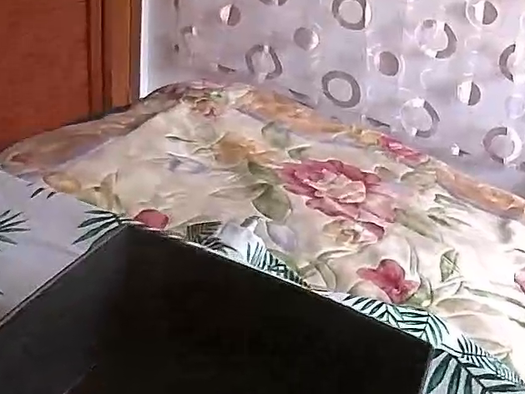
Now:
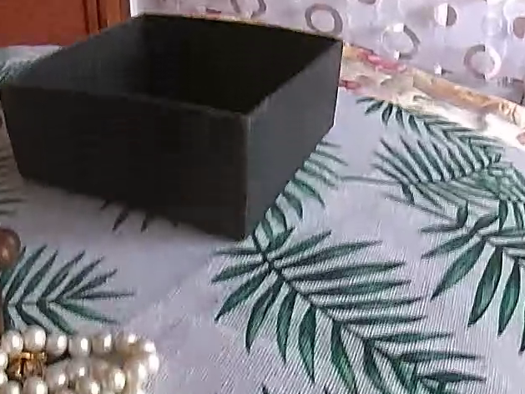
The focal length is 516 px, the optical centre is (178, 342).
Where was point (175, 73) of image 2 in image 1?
[169, 332]
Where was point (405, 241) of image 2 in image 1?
out of view
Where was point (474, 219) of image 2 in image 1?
out of view
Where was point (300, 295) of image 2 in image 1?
out of view
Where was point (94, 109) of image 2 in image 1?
out of view
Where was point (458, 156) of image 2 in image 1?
out of view
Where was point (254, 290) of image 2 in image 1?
out of view
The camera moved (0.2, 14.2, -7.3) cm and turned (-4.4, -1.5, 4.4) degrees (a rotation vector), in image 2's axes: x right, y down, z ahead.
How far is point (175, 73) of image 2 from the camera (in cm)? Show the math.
In image 1: (169, 332)
Lens distortion: too large to triangulate
Depth ≈ 28.1 cm
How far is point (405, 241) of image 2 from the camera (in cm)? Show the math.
In image 1: out of view, so can't triangulate
Depth ≈ 20.2 cm
